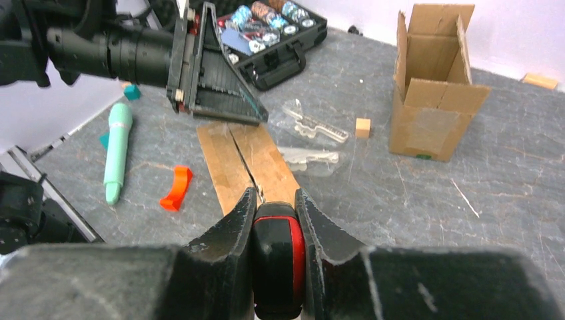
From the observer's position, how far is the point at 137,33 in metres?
0.267

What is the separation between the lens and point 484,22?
21.91 inches

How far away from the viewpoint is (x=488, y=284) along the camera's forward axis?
32mm

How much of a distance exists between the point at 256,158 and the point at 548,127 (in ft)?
1.706

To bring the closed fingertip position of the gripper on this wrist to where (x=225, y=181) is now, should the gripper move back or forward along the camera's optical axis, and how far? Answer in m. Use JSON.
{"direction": "forward", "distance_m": 0.158}

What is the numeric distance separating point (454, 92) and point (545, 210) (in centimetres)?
23.3

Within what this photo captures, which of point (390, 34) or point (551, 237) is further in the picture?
point (390, 34)

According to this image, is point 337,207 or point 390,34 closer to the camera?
point 337,207

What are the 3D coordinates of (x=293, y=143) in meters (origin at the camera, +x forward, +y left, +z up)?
(0.542, -0.023, 0.032)

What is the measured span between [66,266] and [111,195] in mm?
541

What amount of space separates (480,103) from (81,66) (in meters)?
0.449

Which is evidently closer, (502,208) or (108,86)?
(502,208)

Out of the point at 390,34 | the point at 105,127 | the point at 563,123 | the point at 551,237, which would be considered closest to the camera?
the point at 551,237

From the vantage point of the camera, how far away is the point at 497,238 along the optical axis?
1.310ft

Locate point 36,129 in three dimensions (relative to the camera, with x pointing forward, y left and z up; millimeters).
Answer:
(654, 562, 72)

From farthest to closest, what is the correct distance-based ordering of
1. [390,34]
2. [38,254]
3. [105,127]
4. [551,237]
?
[390,34]
[105,127]
[551,237]
[38,254]

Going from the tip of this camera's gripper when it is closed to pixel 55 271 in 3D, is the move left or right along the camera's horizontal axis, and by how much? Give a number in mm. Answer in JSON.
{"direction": "left", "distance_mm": 24}

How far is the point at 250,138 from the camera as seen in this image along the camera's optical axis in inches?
13.45

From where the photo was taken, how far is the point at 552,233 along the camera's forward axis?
1.294 ft

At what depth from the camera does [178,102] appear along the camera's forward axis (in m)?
0.275

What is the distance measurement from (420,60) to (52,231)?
68.3 cm

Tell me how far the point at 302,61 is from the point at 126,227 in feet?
1.579

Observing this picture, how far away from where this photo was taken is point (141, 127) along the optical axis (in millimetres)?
622

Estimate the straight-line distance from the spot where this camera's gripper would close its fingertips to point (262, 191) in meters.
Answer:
0.145

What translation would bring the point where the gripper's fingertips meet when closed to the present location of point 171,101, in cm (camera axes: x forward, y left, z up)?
(12.1, 10.1, 7.2)

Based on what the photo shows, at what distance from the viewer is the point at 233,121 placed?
303 mm

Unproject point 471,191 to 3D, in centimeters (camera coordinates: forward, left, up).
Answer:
(44.4, -29.6, -4.7)
